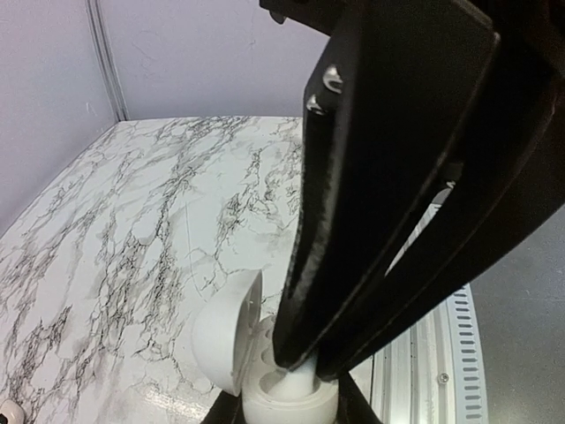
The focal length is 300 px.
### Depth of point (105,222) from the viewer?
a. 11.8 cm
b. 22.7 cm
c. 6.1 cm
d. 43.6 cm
d

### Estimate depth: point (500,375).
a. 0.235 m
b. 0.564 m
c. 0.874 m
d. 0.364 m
a

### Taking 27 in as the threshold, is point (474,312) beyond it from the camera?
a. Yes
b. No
b

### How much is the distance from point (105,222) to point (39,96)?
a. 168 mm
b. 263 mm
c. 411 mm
c

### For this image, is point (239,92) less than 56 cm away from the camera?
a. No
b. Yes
a

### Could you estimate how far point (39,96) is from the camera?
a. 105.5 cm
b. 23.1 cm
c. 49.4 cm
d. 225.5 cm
c

